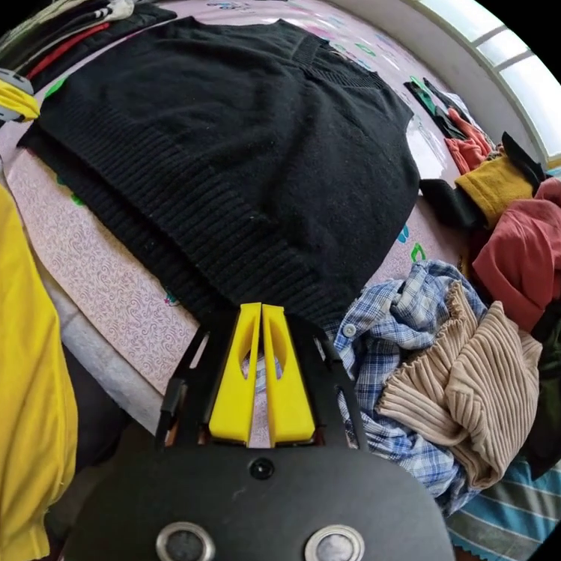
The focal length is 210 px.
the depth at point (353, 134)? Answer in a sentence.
The z-distance from the camera to point (353, 134) is 9.8 inches.
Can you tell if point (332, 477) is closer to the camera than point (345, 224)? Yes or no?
Yes
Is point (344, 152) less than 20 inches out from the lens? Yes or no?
Yes
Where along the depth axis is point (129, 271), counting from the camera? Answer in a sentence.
Point (129, 271) has a depth from the camera of 5.8 inches.
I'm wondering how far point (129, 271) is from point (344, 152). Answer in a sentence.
A string stretched from point (344, 152) to point (129, 271) would measure 10.6 inches.
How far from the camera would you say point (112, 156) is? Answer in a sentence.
The camera depth at point (112, 156) is 5.5 inches.
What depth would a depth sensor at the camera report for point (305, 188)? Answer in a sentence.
The camera is separated from point (305, 188) by 7.7 inches.
